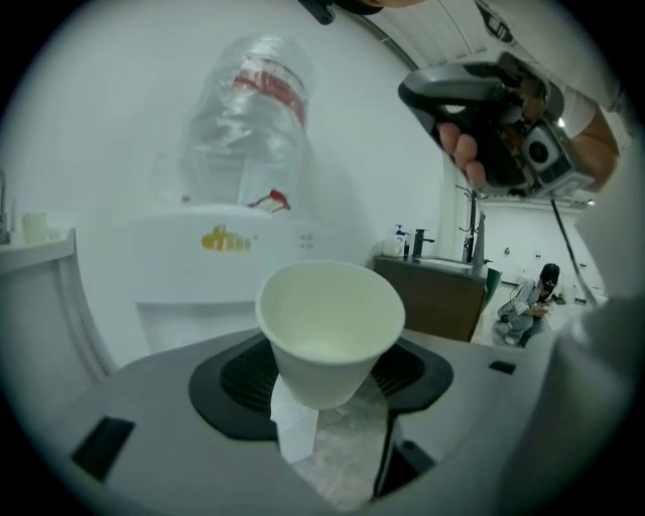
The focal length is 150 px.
In the real scene, the point at (456, 235) and the point at (343, 183) are separated by 2.675 m, point to point.
In the real scene, the point at (214, 144) and the point at (428, 236) are separated by 1.367 m, point to point.
The point at (384, 169) appears at a camera distance of 0.693 m.
Relative to the camera, the point at (340, 180) sits at a depth of 0.561 m.
The depth gap between the point at (214, 144) and the farther point at (428, 236) is 0.928 m.
Measured from the camera, the closer of the point at (343, 183) and the point at (456, 235) is the point at (343, 183).
The distance from the point at (384, 169) to the point at (340, 180) is 0.321 m.
